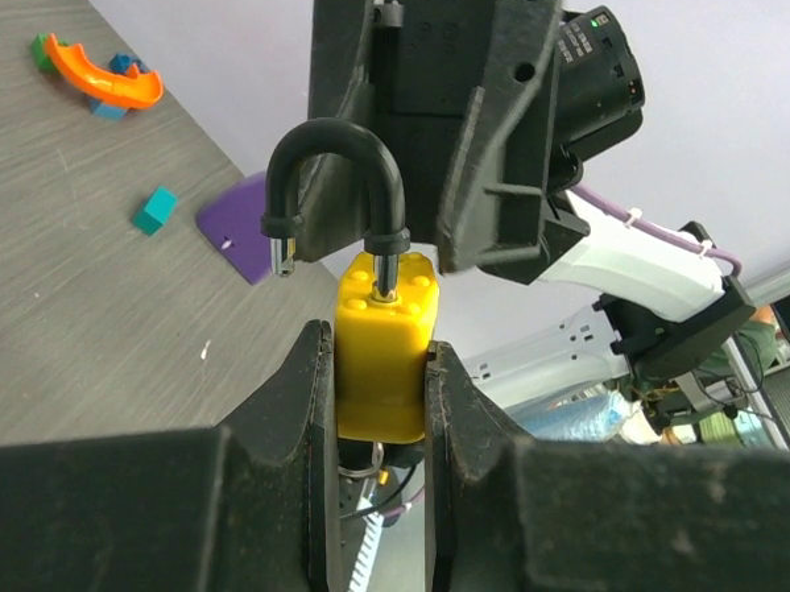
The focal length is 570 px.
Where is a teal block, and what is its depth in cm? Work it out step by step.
Location: (151, 219)
Opposite edges: (142, 230), (171, 192)
Size in the image = sqrt((171 - 142)^2 + (230 - 192)^2) = 48 px
Physical size: about 5.3 cm
Depth = focal length * physical size / size in the image = 570 * 5.3 / 48 = 62.9 cm
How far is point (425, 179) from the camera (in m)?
0.226
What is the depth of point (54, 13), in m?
0.676
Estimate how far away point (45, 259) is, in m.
0.503
